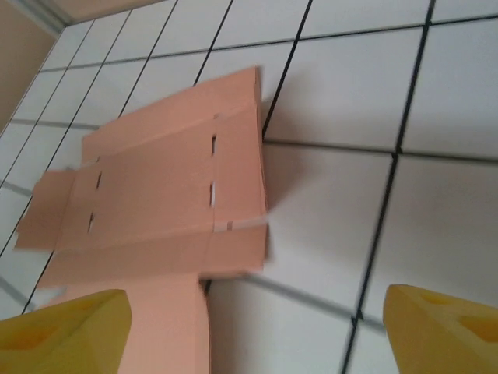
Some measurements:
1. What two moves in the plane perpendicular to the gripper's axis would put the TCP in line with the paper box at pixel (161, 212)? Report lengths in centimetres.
7.8 centimetres to the left and 6.3 centimetres down
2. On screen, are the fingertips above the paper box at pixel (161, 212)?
no
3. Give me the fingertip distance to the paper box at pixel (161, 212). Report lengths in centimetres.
18.9 centimetres
